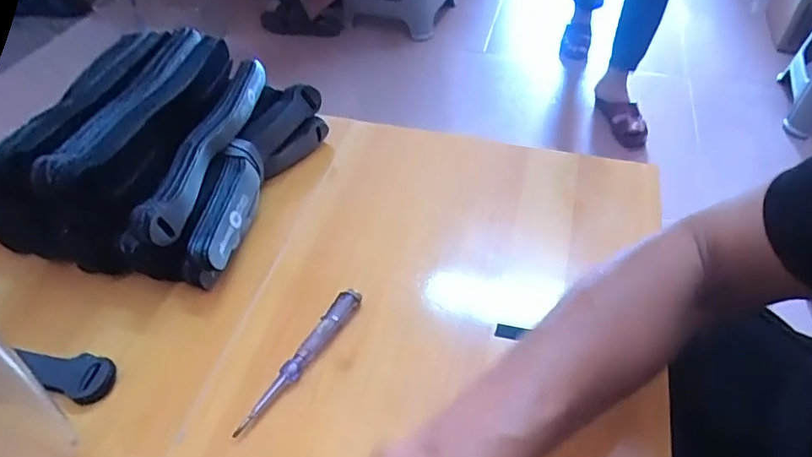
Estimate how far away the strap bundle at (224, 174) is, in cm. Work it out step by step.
Edges: (300, 84), (157, 279)
Physical size across the line of sight ≈ 19.5 cm
Size in the image = sqrt((300 - 157)^2 + (279 - 84)^2) = 242 px
Focal length ≈ 530 px
Distance from the camera = focal length * physical size / size in the image = 530 * 19.5 / 242 = 42.7 cm
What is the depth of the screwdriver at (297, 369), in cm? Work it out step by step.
Edges: (353, 290), (237, 437)
Physical size across the line of sight ≈ 12.6 cm
Size in the image = sqrt((353 - 237)^2 + (437 - 290)^2) = 187 px
Distance from the camera = focal length * physical size / size in the image = 530 * 12.6 / 187 = 35.7 cm
